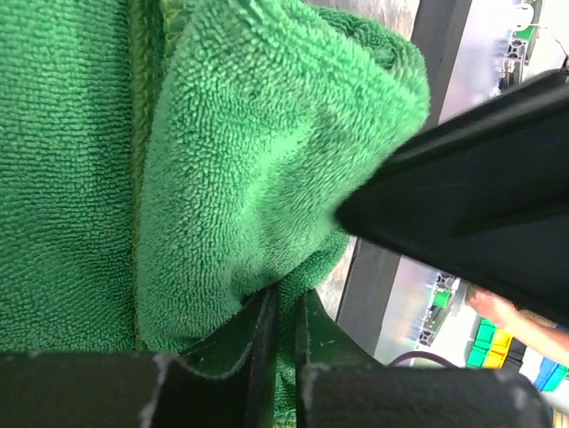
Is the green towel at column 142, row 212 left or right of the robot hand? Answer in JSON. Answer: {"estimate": "left"}
